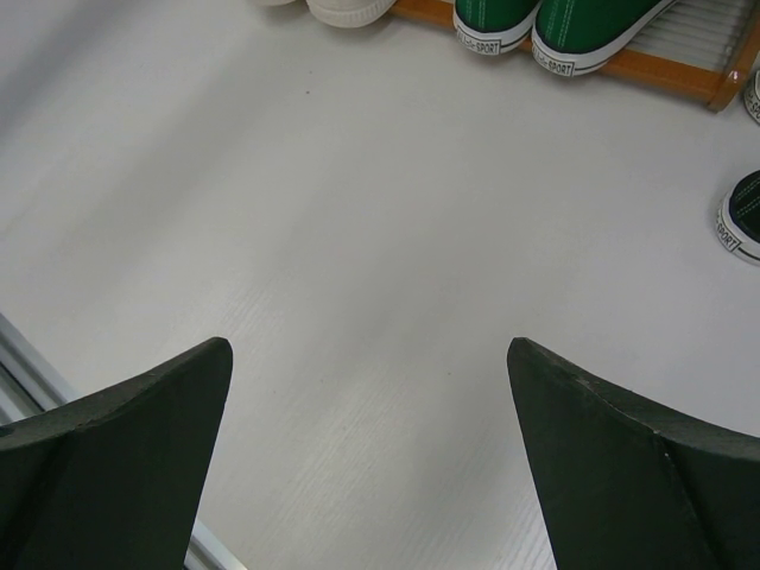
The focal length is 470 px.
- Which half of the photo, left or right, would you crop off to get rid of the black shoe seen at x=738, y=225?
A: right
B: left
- A
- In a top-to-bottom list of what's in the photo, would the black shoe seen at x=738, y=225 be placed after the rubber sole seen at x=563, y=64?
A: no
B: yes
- B
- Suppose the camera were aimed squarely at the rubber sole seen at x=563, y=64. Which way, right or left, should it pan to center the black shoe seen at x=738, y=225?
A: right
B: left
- A
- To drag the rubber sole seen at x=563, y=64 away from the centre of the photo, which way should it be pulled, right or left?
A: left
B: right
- B
